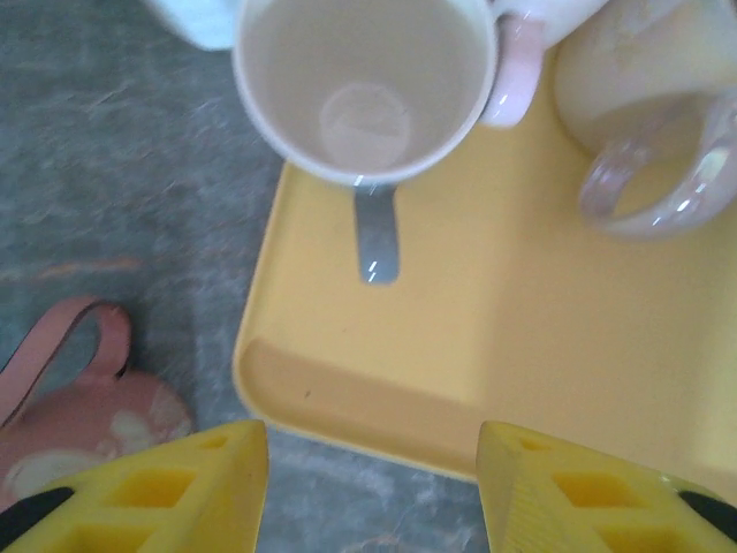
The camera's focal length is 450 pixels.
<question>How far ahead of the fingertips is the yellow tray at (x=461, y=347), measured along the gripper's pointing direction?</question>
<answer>5.2 inches.</answer>
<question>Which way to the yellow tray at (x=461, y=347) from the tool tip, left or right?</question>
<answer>Right.</answer>
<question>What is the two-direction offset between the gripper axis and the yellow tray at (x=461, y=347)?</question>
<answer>Right by 1.8 inches, down by 2.7 inches.</answer>
